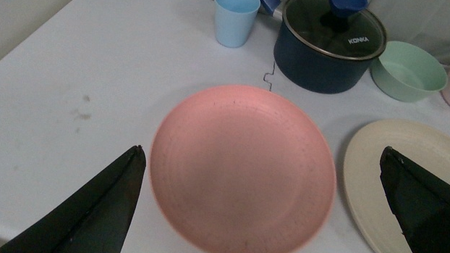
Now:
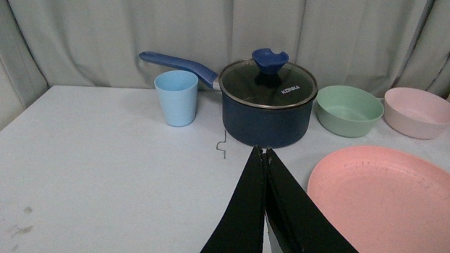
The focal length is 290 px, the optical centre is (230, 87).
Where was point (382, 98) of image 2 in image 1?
[447, 67]
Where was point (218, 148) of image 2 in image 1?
[265, 79]
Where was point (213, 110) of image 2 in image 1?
[266, 37]
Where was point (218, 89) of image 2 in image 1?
[278, 18]
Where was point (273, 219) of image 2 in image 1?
on the gripper
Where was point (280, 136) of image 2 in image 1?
[329, 83]
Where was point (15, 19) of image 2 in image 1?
out of view
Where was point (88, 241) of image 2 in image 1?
[137, 140]
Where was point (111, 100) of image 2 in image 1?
[163, 2]
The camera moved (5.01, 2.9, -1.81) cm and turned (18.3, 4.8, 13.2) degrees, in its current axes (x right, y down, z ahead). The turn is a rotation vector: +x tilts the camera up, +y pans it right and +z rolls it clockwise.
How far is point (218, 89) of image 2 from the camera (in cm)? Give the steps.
Same point in image 1: (278, 18)
Lens distortion: small
With the camera's turn undone = (278, 18) rotated by (-18.3, -4.8, -13.2) degrees = (246, 105)
Disparity in x = 246 - 218 = 28 px
Pixels from centre = 246 - 230 = 16 px
Depth = (focal length × move right - pixels from centre × move ahead) / disparity = (290 × 5.01 - 16 × (-1.81)) / 28 = (1452.9 - (-28.96)) / 28 = 1481.86 / 28 = 52.9 cm
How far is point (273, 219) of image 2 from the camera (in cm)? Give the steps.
Same point in image 1: it moves with the camera, so can't triangulate
Depth ≈ 8.0 cm
